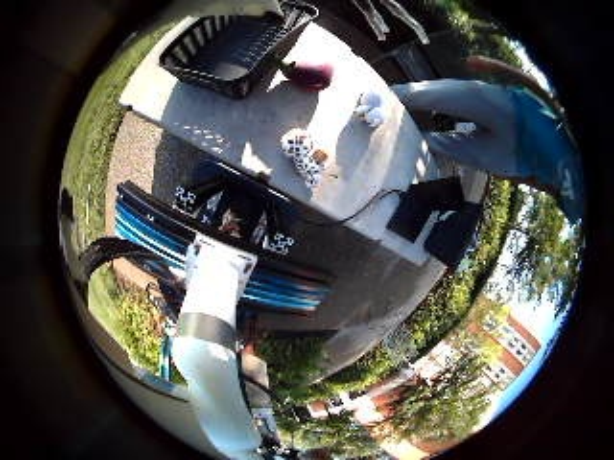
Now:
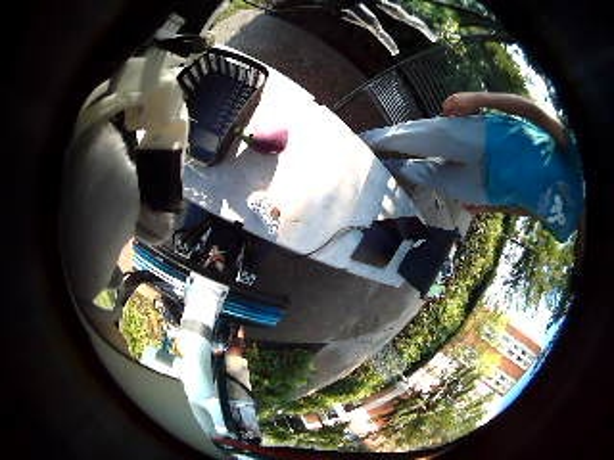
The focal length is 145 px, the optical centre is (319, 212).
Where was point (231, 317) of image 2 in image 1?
[254, 303]
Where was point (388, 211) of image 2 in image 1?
[421, 176]
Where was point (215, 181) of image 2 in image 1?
[237, 119]
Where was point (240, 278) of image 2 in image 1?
[270, 246]
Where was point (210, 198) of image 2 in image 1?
[227, 142]
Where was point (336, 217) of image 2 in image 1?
[377, 175]
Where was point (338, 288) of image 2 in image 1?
[355, 269]
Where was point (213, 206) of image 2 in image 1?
[232, 152]
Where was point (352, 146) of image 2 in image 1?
[387, 96]
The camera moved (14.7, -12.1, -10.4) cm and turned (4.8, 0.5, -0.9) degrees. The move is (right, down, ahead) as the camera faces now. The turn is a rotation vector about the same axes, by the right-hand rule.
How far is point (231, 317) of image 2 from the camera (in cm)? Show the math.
Same point in image 1: (254, 303)
Lens distortion: too large to triangulate
Depth by eye ≈ 39.2 cm
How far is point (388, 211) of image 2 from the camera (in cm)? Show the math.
Same point in image 1: (421, 176)
Lens distortion: too large to triangulate
Depth by eye ≈ 78.0 cm
